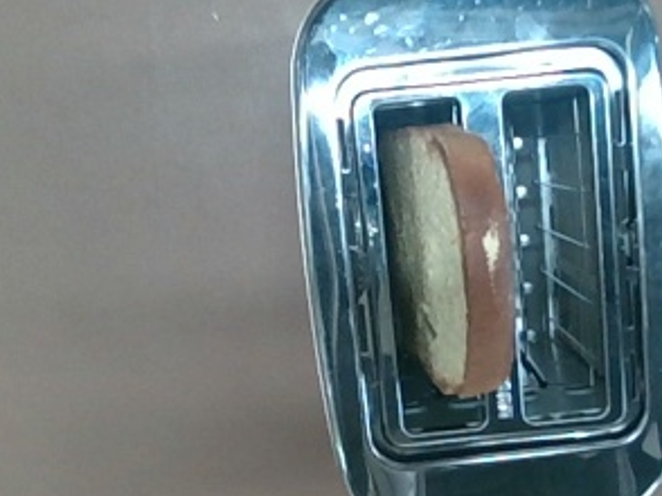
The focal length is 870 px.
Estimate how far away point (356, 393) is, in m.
0.372
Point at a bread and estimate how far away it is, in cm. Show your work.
Pixel: (451, 258)
Endpoints: (436, 127), (468, 395)
Span in the image = sqrt((468 - 436)^2 + (395 - 127)^2) = 270 px
Physical span: about 10.1 cm
Distance from the camera = focal length * physical span / span in the image = 870 * 10.1 / 270 = 32.5 cm
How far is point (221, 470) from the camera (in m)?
0.559
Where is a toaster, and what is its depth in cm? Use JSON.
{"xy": [528, 43], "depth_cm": 34.6}
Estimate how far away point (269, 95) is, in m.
0.526
